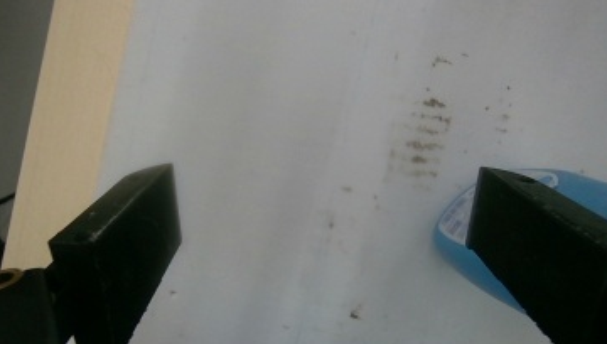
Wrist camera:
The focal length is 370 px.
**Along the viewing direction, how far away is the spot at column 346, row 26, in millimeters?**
294 millimeters.

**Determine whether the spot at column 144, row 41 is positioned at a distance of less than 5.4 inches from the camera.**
No.

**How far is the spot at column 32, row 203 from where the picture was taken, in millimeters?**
349 millimeters.

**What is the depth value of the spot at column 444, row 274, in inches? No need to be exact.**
11 inches.

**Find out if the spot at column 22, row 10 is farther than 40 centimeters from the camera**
Yes.

